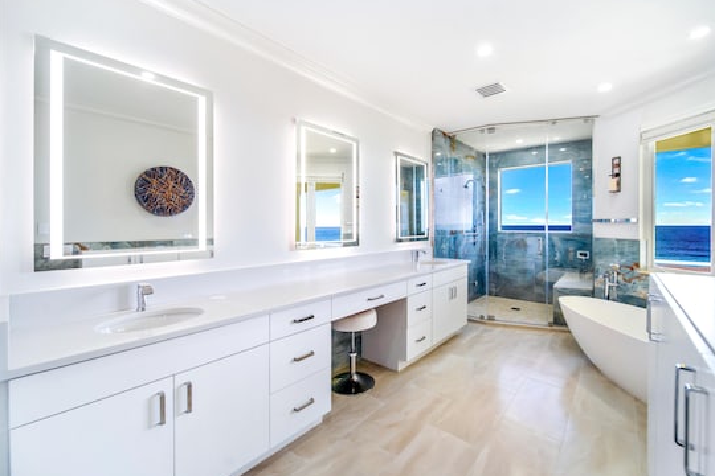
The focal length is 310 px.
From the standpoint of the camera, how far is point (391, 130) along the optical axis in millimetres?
3281

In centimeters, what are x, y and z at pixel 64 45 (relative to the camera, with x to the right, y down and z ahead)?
(-128, -85, 142)

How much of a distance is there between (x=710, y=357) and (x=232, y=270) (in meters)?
2.05

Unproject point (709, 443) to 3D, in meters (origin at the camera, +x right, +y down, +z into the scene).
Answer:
(0.67, 0.39, 0.54)

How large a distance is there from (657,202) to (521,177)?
192 centimetres

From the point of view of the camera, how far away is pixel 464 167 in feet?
14.3

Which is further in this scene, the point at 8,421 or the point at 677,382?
the point at 8,421

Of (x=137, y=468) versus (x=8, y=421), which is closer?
(x=8, y=421)

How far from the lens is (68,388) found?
111 centimetres

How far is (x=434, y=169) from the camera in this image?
155 inches

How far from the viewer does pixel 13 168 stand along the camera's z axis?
4.38 ft

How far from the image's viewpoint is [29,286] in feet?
4.51

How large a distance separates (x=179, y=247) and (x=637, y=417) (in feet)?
10.1

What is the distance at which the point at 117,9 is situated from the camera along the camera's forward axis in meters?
1.56

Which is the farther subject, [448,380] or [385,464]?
[448,380]

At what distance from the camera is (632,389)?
214 cm

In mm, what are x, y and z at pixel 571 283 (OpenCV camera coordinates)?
(2819, 588, 3832)

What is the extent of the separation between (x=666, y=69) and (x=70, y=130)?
3.93 meters

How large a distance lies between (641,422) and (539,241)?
114 inches

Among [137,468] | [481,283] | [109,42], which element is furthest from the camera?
[481,283]

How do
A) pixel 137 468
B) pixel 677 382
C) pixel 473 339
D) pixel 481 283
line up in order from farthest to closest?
pixel 481 283
pixel 473 339
pixel 137 468
pixel 677 382

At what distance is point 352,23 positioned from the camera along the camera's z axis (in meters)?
1.83

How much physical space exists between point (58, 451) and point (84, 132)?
1274 millimetres
